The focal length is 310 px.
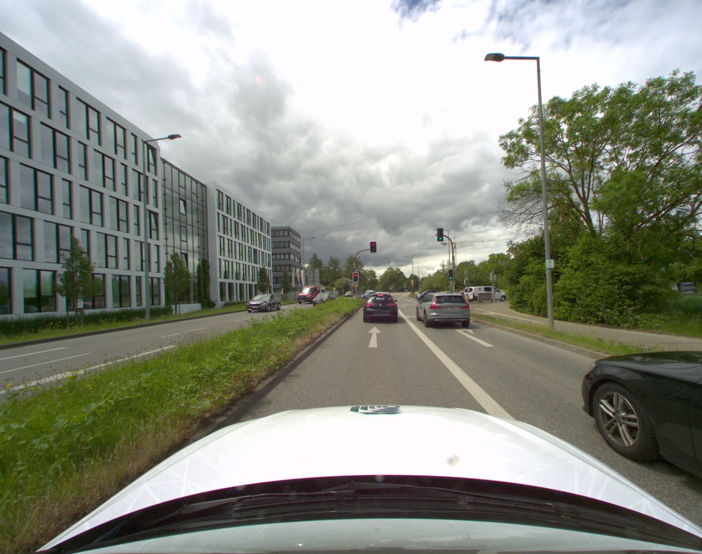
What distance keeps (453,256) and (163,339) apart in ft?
62.1

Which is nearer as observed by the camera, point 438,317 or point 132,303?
point 438,317

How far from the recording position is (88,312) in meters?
26.4

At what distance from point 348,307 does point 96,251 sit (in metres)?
22.9

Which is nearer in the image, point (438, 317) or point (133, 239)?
point (438, 317)

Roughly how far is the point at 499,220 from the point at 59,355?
73.7 feet

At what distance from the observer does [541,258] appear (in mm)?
20641

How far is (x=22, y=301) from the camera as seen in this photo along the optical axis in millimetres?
21825

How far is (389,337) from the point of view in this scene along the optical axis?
1008 cm

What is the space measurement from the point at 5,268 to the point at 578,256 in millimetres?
35109

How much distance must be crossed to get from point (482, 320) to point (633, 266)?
7524mm

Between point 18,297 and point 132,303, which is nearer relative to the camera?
point 18,297

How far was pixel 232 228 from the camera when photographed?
174ft

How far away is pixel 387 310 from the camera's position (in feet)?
47.3

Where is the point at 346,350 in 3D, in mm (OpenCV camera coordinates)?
(-97, 1950, 8163)

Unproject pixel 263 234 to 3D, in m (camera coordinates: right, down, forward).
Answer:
(-18.44, -8.88, 67.72)

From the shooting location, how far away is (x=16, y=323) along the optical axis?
20470mm

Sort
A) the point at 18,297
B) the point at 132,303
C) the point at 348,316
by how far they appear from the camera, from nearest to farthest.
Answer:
the point at 348,316, the point at 18,297, the point at 132,303

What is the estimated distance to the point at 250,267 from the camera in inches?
2347

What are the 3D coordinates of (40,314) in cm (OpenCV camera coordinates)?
(-2156, 263, 2292)

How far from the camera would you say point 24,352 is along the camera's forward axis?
9663 mm

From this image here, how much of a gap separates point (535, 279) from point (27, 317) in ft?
110

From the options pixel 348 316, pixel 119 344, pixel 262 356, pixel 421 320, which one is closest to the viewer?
pixel 262 356
